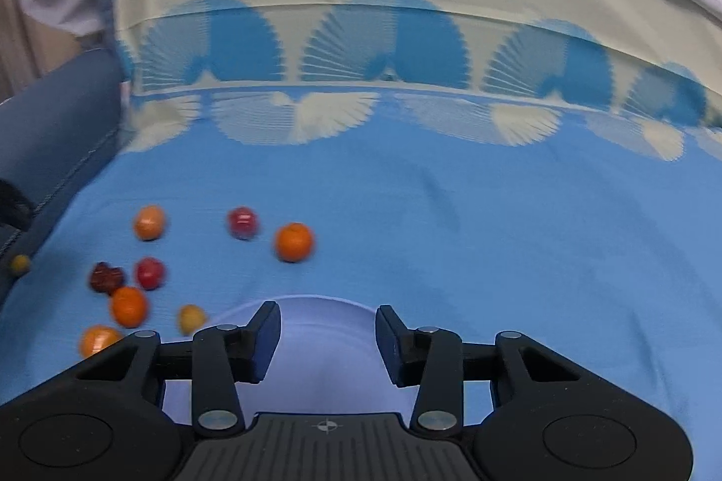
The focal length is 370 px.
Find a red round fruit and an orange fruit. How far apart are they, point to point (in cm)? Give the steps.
Red round fruit: at (150, 272), depth ≈ 32.2 cm
Orange fruit: at (294, 240), depth ≈ 34.1 cm
Gap in the image plane ≈ 14.0 cm
Depth gap = 34.1 - 32.2 = 1.9 cm
Total distance = sqrt(gap in the image plane^2 + depth gap^2) = sqrt(14.0^2 + 1.9^2) = 14.1 cm
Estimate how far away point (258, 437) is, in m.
0.05
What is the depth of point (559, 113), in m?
0.52
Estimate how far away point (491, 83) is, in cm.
55.3
